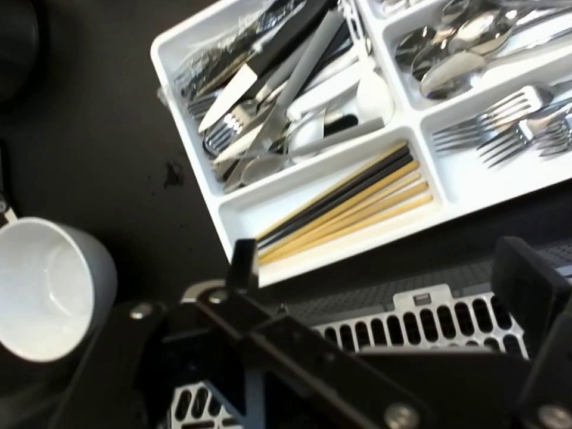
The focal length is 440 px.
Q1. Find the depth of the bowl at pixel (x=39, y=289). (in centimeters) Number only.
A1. 55.9

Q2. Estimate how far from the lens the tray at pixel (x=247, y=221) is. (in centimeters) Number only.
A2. 48.8

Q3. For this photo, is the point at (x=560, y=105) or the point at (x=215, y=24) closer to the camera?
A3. point at (x=560, y=105)

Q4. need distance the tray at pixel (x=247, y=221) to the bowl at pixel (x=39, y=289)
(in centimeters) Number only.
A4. 29.1

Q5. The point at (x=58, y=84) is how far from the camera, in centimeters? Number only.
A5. 56.6

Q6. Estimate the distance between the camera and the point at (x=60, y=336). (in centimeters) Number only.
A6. 52.6

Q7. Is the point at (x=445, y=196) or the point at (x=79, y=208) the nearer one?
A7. point at (x=445, y=196)

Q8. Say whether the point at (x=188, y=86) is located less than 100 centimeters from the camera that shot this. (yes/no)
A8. yes

